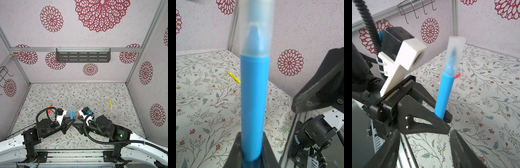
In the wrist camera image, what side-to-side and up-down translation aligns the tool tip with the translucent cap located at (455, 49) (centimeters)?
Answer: 3.0 right, 7.3 up
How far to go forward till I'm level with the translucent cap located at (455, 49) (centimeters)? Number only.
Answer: 2.8
